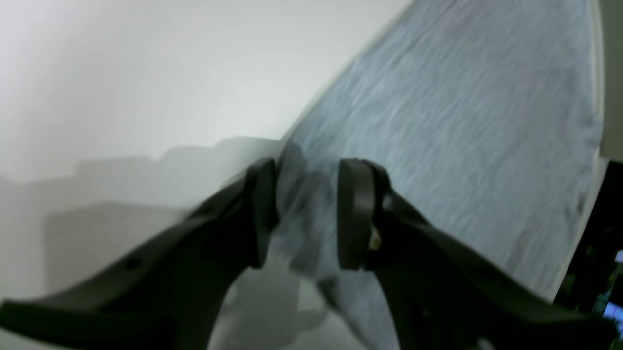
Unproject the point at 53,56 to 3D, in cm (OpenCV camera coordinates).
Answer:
(-10.3, -4.8, 10.2)

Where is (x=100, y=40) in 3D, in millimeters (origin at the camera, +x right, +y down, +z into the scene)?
(-90, -57, 108)

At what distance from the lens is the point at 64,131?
0.11m

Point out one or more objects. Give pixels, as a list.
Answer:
- cloth (462, 121)

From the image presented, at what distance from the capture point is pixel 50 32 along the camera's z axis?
0.10 m

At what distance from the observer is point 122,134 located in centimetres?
12.0

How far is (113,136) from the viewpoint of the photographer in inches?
4.65

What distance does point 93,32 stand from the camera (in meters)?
0.11

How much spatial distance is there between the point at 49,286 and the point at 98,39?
0.371 feet

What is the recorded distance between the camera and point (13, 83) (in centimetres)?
9.7

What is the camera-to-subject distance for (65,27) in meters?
0.10

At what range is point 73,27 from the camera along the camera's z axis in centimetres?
10.3
